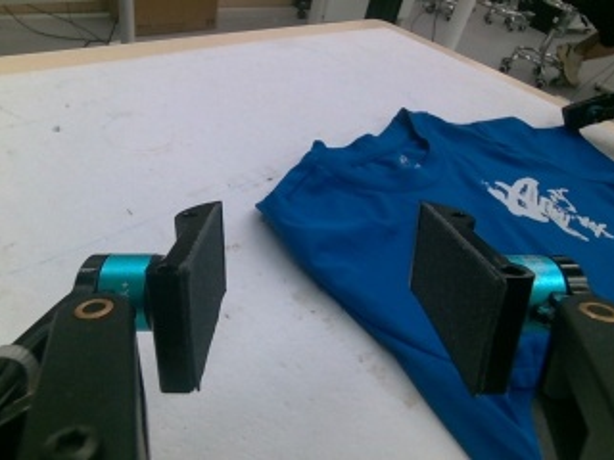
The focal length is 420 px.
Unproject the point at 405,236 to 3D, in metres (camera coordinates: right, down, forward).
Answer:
(0.061, 0.004, 0.265)

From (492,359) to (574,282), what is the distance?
0.022 m

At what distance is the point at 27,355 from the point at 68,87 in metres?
0.323

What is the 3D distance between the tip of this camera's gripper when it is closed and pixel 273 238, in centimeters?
13.4

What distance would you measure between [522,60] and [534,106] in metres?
2.896

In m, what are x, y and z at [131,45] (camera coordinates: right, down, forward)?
(-0.176, -0.185, 0.404)

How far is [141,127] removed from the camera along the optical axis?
29.9 cm

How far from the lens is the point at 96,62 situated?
0.361m

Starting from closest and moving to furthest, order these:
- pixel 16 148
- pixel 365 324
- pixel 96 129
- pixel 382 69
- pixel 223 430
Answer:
pixel 223 430 < pixel 365 324 < pixel 16 148 < pixel 96 129 < pixel 382 69

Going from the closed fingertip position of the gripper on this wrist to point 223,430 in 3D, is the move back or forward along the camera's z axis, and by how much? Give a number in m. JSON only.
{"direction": "forward", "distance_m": 0.047}

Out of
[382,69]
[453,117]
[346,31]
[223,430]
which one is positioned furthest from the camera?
[346,31]

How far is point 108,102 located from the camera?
31.5 cm

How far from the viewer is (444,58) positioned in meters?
0.582

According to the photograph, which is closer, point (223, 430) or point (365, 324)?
point (223, 430)

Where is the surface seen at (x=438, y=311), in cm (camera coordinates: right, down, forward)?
(3.1, 1.9, 9.9)

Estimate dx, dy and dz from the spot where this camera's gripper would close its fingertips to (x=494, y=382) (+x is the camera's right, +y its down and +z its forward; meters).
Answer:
(0.033, 0.027, -0.030)

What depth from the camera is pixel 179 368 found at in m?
0.080

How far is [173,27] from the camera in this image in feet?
6.984

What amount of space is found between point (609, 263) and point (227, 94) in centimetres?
31.9

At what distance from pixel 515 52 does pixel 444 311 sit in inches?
133.12

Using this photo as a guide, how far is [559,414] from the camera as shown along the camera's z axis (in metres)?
0.073

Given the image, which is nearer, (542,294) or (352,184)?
(542,294)

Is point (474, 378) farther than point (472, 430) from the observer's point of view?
No

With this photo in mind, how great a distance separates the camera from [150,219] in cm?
23.3

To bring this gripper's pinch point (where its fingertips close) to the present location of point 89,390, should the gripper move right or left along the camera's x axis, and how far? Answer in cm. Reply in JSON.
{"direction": "left", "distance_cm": 3.1}

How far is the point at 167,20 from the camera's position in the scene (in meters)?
2.085

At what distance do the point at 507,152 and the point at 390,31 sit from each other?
1.115ft
